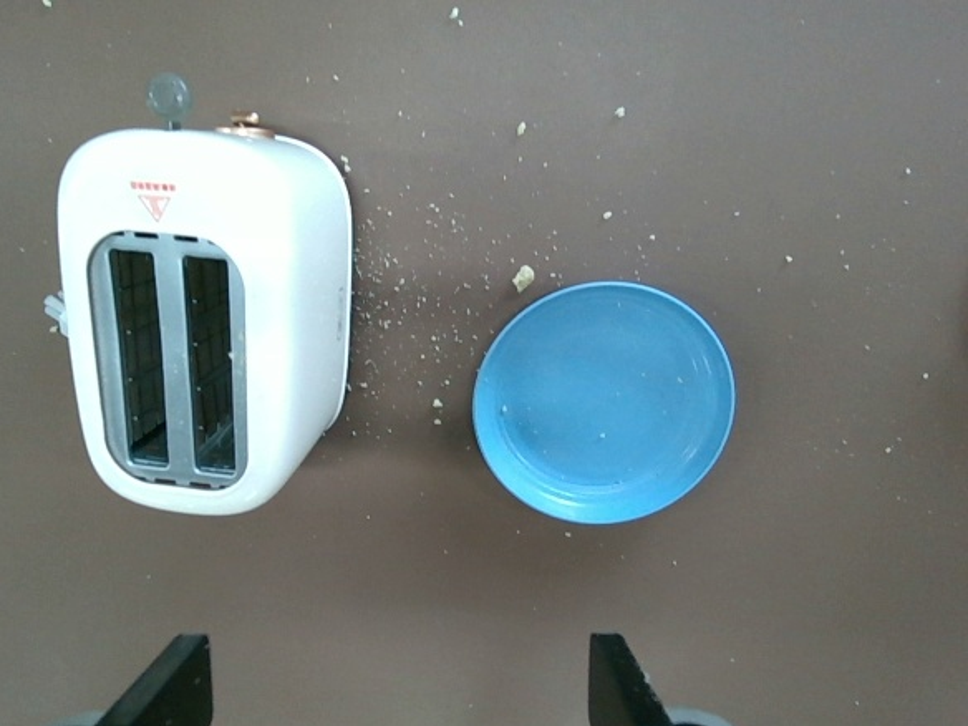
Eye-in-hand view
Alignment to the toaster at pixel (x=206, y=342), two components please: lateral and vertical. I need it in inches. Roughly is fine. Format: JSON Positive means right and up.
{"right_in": -5, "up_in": 3}
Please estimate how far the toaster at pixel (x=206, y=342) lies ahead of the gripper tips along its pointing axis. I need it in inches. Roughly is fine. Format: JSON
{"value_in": 9}
